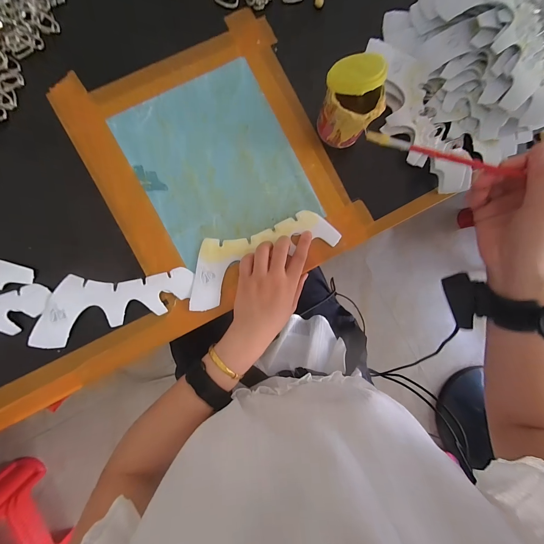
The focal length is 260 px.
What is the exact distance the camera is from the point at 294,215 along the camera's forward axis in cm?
36.3

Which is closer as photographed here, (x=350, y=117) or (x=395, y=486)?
(x=395, y=486)

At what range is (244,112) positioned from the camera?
36.0 cm

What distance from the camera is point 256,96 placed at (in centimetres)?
36.3

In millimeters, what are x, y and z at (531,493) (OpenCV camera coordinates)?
(180, 154, 182)

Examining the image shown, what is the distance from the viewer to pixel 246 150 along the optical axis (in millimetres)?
362

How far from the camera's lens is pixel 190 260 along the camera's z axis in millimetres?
348

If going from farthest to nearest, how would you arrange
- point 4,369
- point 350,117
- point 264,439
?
1. point 4,369
2. point 350,117
3. point 264,439

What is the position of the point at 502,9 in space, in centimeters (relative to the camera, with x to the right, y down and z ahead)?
(27.4, -31.1, 31.1)

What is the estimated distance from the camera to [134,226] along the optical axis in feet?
1.127

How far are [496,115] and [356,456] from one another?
0.447 metres

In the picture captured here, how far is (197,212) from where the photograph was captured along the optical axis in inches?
14.00

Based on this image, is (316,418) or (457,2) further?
(457,2)

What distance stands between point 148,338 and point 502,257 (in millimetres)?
416

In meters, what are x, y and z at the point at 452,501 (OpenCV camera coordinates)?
(0.122, 0.156, 0.178)

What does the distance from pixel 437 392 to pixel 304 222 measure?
114.6 cm

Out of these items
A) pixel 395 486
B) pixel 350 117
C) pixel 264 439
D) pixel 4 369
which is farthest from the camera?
pixel 4 369

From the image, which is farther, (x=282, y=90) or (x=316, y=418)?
(x=282, y=90)

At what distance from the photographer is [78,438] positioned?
0.993 metres

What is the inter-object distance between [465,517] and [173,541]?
0.194 metres

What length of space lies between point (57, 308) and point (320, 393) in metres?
0.333

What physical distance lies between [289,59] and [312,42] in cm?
5.6

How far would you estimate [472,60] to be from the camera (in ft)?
1.143
